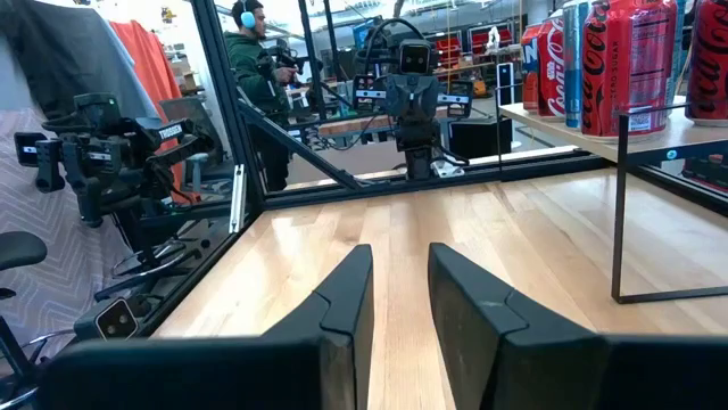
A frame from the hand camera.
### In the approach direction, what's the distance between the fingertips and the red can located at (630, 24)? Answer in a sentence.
Moving straight along its axis, the tool tip reaches the level of the red can located at (630, 24) after 23.2cm.

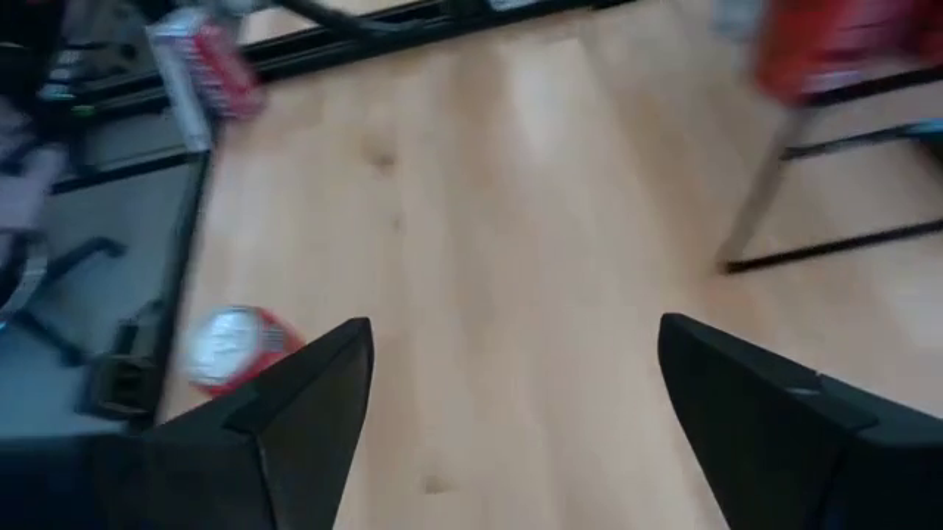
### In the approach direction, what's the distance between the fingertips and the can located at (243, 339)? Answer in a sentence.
Moving straight along its axis, the tool tip reaches the level of the can located at (243, 339) after 17.5cm.

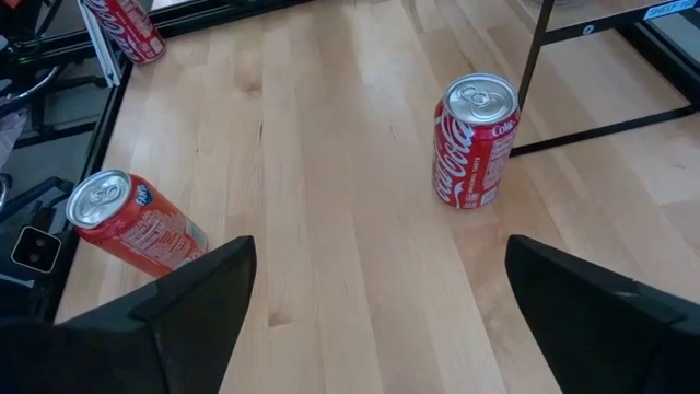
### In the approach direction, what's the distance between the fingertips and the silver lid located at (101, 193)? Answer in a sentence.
Moving straight along its axis, the tool tip reaches the level of the silver lid located at (101, 193) after 17.3cm.

